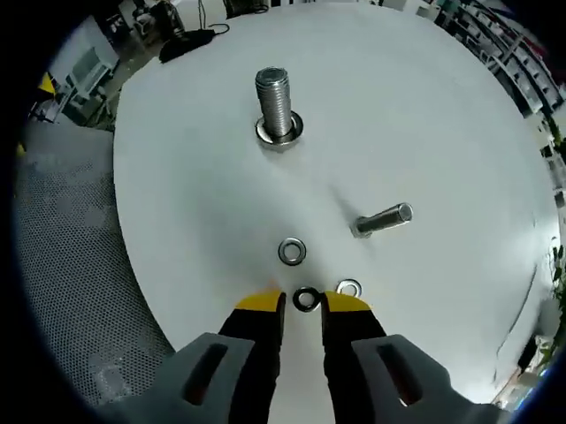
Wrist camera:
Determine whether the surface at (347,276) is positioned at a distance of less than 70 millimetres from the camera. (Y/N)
N
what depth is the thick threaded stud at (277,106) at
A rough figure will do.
approximately 98 millimetres
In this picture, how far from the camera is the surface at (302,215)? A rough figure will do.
approximately 136 millimetres
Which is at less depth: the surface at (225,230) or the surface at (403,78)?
the surface at (225,230)
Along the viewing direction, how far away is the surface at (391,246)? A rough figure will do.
approximately 130 millimetres
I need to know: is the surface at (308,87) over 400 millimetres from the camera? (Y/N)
N
